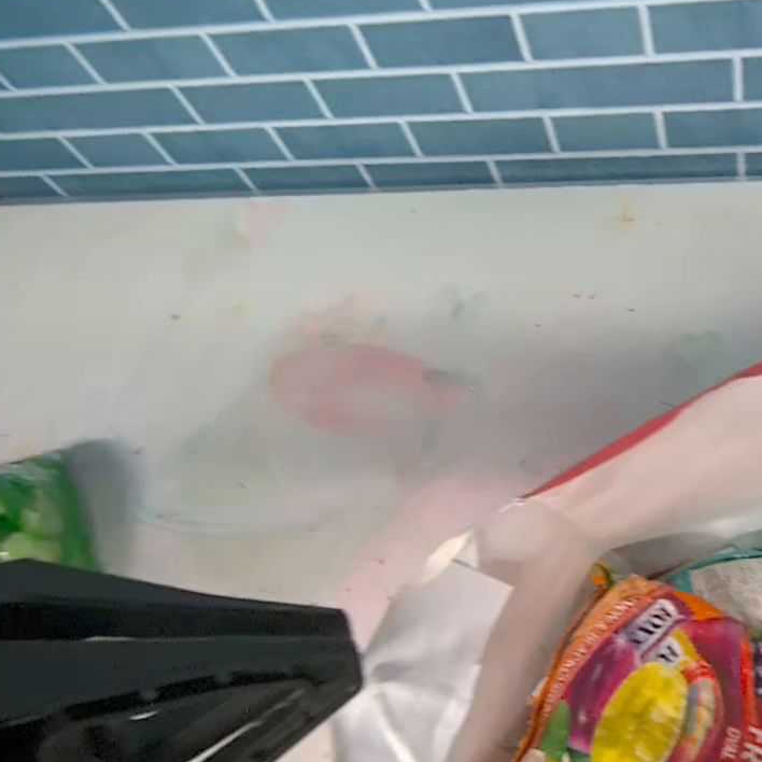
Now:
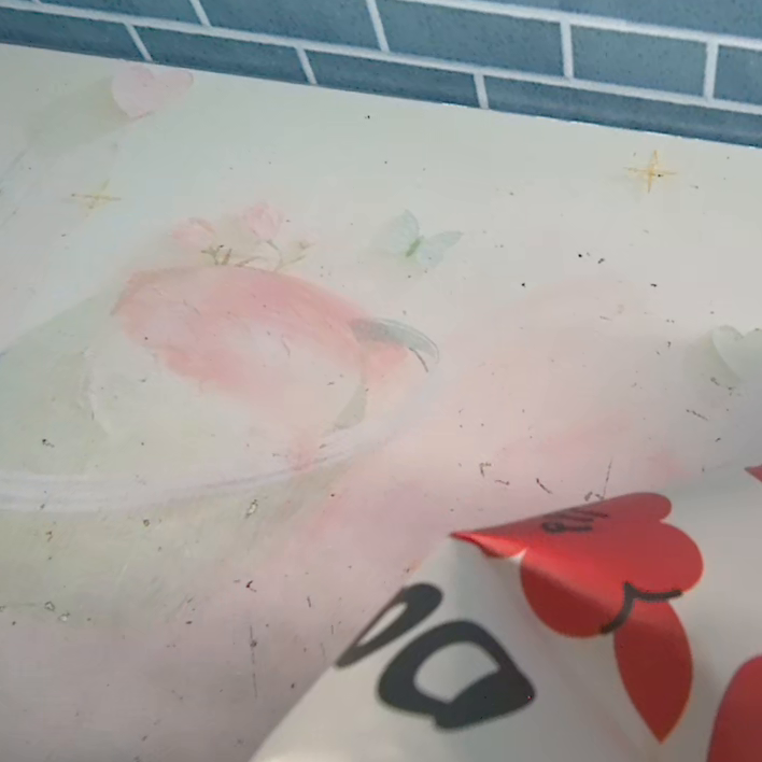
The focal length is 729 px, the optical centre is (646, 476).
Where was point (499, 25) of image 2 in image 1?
[499, 125]
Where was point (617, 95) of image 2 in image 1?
[596, 158]
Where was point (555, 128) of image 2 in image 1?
[550, 195]
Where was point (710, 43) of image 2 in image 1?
[656, 112]
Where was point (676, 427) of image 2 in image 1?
[652, 416]
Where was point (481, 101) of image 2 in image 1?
[496, 179]
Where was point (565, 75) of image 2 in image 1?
[554, 151]
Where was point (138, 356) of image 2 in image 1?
[287, 418]
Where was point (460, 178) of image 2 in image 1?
[483, 248]
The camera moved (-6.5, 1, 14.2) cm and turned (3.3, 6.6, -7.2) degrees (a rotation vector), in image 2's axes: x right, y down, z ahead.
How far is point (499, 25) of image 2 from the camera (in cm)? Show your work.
Same point in image 1: (499, 125)
Lens distortion: small, but non-square pixels can throw off triangulation
Estimated depth: about 44.3 cm
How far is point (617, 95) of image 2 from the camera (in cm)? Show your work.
Same point in image 1: (596, 158)
Lens distortion: small, but non-square pixels can throw off triangulation
Estimated depth: about 46.7 cm
